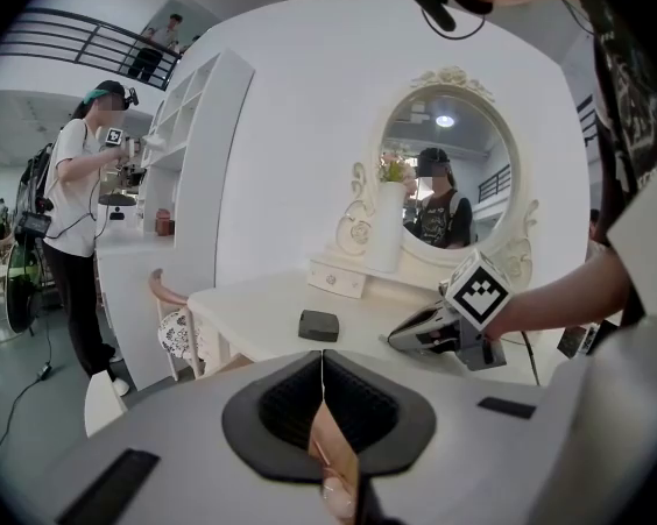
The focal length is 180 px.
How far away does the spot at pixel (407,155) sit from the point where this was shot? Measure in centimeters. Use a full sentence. Measured from the camera, the spot at pixel (407,155) is 39.6 cm away.
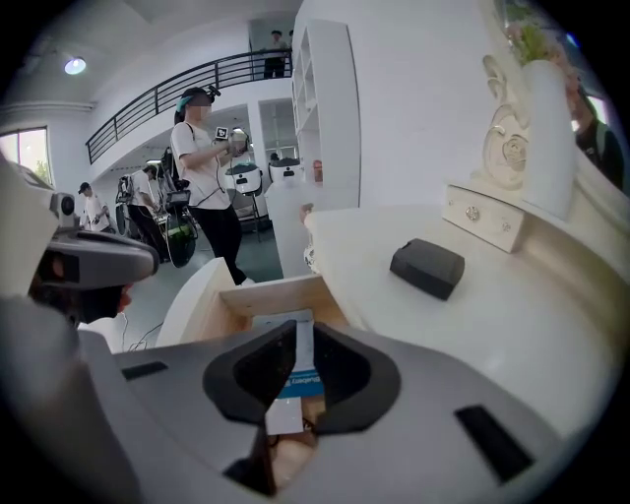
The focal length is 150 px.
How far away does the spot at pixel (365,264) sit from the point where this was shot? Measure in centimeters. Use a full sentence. Measured from the camera, the spot at pixel (365,264) is 16.4 cm away.
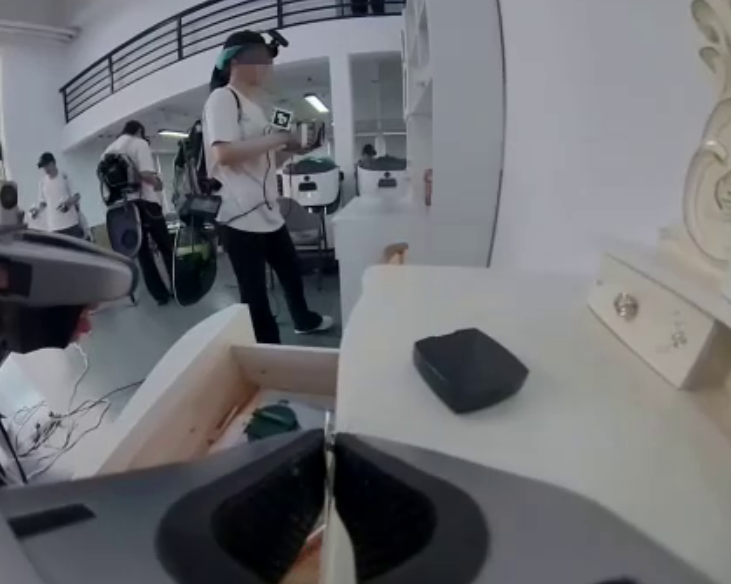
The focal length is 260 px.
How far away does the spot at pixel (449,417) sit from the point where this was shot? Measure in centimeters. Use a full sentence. Measured from the camera, the spot at pixel (449,417) is 16.2 cm away.
